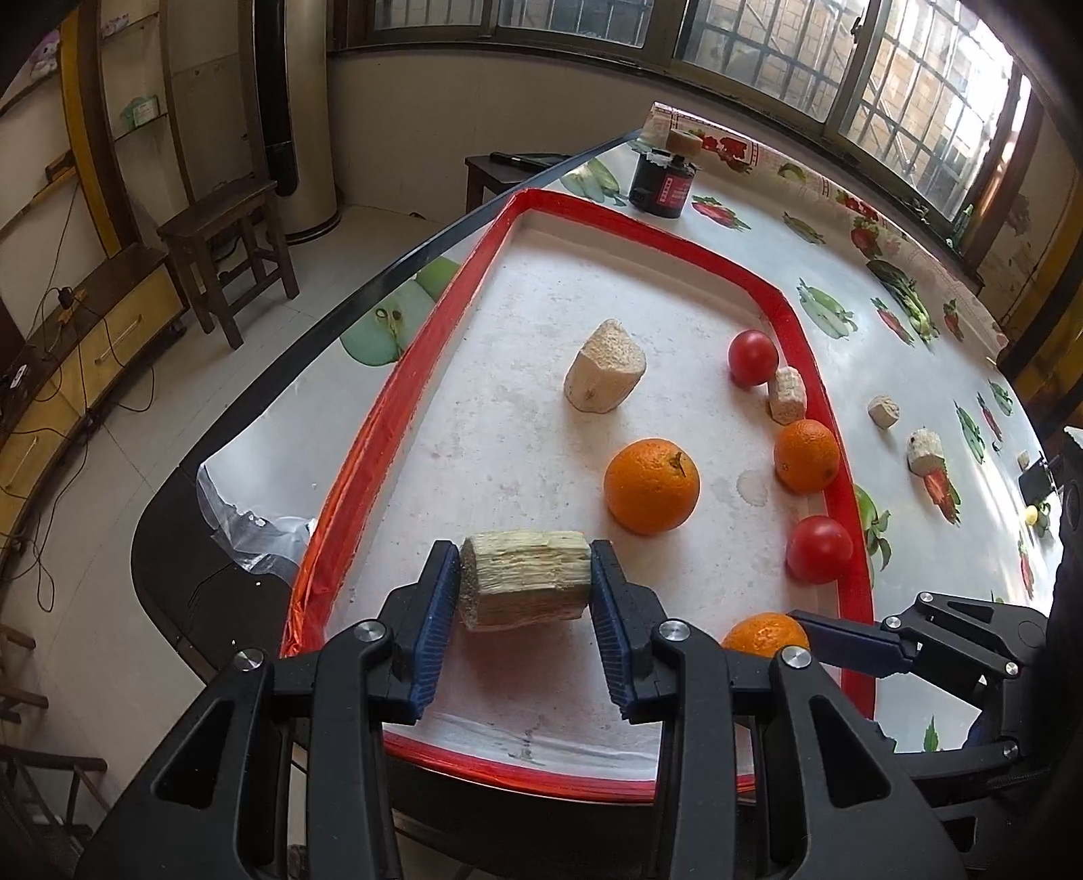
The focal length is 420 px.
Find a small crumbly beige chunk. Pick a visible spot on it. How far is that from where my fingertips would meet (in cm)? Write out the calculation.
Where the fingertips would meet: pixel (520, 553), depth ≈ 13.1 cm
Small crumbly beige chunk: pixel (607, 367), depth ≈ 15.8 cm
Forward = object depth − fingertip depth = 15.8 − 13.1 = 2.7 cm
Right of the fingertips ≈ 3.4 cm
Down from the fingertips ≈ -6.4 cm
Total distance = √(forward² + right² + down²) = √(2.7² + 3.4² + (-6.4)²) = 7.7 cm
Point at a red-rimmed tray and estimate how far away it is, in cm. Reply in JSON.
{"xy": [359, 508], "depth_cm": 12.0}
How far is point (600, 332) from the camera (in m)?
0.167
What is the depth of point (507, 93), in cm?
112.4
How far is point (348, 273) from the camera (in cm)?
145.0
